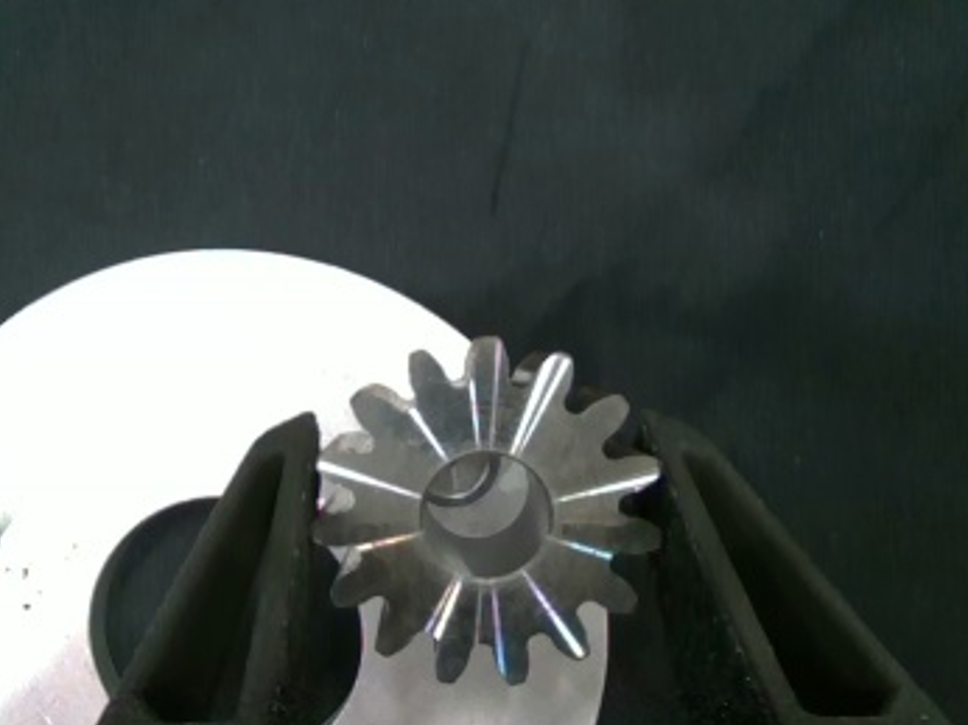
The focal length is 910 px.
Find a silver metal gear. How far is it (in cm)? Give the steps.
Pixel: (474, 524)
Edges: (488, 340), (488, 648)
Size in pixels = 648 - 340 = 308 px
Physical size ~ 3.6 cm
Distance from the camera = focal length * physical size / size in pixels = 910 * 3.6 / 308 = 10.6 cm
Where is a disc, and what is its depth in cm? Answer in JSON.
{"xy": [102, 412], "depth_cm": 16.0}
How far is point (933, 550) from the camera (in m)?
0.159
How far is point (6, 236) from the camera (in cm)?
16.5
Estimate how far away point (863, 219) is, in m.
0.153
